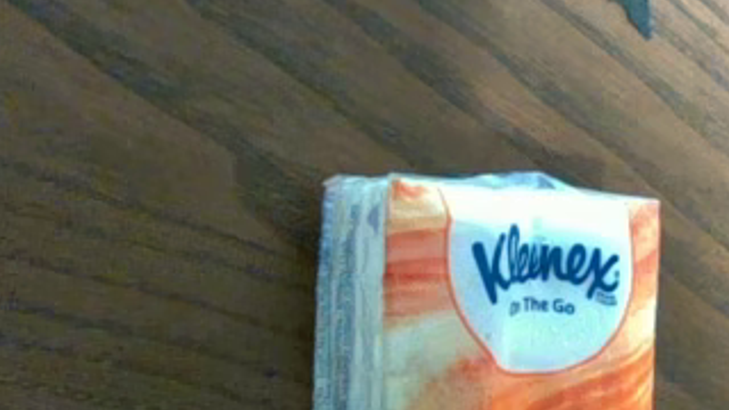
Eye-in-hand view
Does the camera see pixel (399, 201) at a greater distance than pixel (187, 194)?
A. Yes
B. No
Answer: B.
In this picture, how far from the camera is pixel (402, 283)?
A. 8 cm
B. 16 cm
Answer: A.
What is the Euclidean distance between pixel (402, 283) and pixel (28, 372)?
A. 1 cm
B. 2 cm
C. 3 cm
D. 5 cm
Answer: D.
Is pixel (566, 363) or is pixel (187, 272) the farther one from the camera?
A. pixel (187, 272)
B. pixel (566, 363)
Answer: A.
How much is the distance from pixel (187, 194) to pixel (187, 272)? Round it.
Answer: 1 cm
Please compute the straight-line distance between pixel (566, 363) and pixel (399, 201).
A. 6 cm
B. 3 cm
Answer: B.
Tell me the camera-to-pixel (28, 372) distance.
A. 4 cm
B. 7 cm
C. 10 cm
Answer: C.
